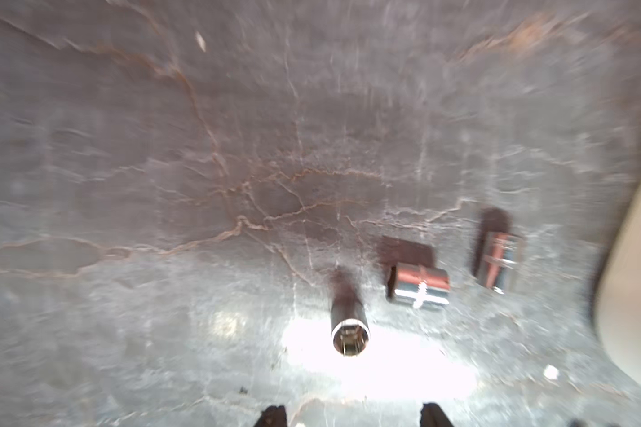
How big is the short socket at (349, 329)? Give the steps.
Actual span ~ 2.7 cm
Edge pixels: (346, 299), (352, 355)
Apparent span = sqrt((352 - 346)**2 + (355 - 299)**2) = 56 px
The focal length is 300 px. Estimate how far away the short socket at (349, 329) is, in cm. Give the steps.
Distance = focal length * actual span / apparent span = 300 * 2.7 / 56 = 14.5 cm
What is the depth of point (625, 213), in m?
0.155
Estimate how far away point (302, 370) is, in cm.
16.2
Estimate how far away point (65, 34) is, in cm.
12.5
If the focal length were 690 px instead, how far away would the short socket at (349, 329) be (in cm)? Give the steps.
Distance = focal length * actual span / apparent span = 690 * 2.7 / 56 = 33.3 cm
